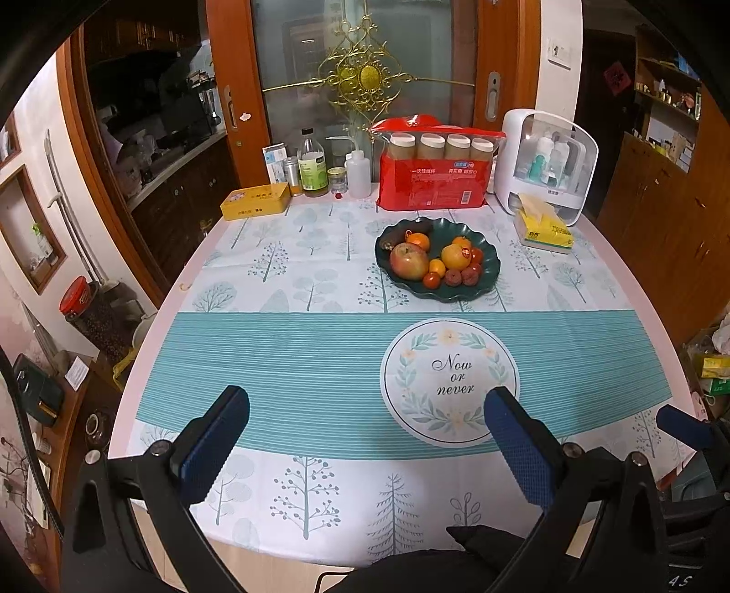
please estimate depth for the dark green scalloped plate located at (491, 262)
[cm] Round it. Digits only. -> 50
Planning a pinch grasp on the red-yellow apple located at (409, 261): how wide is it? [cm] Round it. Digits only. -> 7
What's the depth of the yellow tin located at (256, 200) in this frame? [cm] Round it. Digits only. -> 67
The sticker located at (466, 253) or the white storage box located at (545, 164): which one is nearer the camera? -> sticker
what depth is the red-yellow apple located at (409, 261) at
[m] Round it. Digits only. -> 0.45
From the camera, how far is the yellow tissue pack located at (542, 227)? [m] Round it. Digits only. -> 0.53
